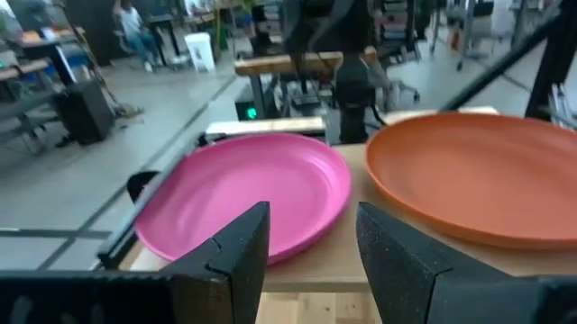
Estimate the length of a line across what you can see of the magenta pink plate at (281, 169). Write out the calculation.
Actual size ≈ 17.2 cm
Edges: (155, 193), (346, 202)
Size in the image = √((346 - 155)² + (202 - 193)²) = 191 px
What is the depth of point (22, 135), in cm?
325.4
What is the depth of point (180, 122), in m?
3.123
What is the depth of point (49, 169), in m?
2.563
